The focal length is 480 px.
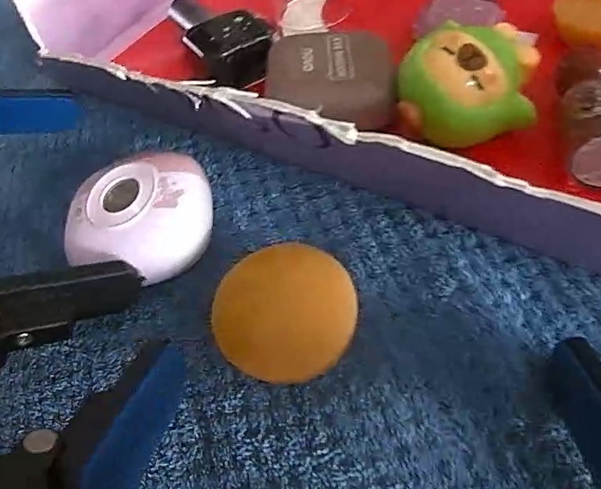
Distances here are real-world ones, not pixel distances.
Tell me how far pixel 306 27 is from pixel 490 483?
0.678 feet

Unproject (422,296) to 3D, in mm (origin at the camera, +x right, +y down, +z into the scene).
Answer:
(34, 15, 130)

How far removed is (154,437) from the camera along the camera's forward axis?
0.314ft

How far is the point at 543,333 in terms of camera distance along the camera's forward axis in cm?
11.6

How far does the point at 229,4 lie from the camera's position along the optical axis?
0.245 m

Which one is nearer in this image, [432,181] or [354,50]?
[432,181]

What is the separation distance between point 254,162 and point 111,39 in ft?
0.489

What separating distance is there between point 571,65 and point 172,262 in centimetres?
14.9

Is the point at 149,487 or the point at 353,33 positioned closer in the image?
the point at 149,487

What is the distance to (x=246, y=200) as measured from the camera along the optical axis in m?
0.162

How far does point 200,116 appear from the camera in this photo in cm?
16.0

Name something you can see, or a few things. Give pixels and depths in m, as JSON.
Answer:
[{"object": "orange disc", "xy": [286, 312], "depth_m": 0.119}, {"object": "blue cloth", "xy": [518, 449], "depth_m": 0.102}, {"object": "pale pink round case", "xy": [142, 214], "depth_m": 0.136}]

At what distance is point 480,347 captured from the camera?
11.9 cm

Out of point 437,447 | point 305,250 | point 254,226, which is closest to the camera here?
point 437,447

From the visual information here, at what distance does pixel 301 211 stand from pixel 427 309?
5.3 cm

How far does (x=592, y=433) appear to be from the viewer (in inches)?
3.16

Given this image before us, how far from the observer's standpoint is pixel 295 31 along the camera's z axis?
216 millimetres

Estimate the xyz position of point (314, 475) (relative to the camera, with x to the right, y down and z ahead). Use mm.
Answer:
(2, 58, 110)
